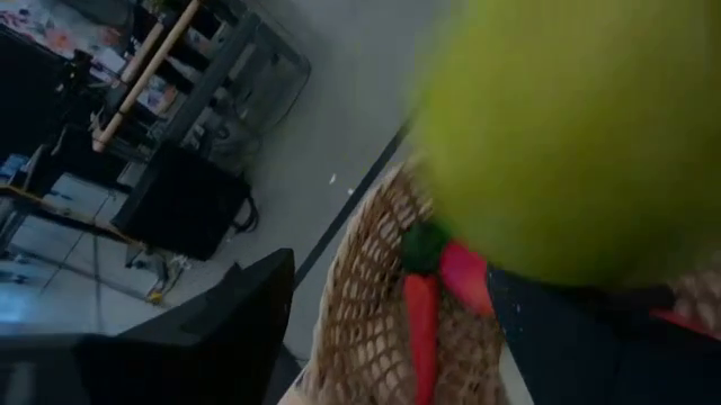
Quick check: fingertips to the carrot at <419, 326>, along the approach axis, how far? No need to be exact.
22 centimetres

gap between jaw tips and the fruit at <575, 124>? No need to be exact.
6 centimetres

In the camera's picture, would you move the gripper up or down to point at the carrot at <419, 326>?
down

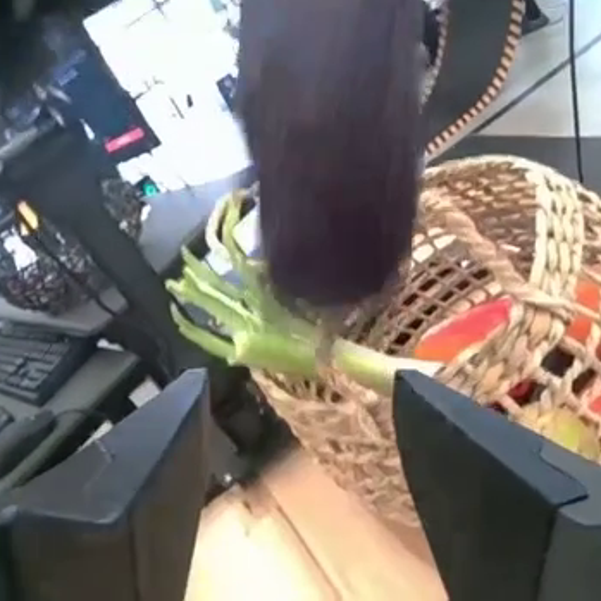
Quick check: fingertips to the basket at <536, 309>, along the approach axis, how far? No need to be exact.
20 centimetres

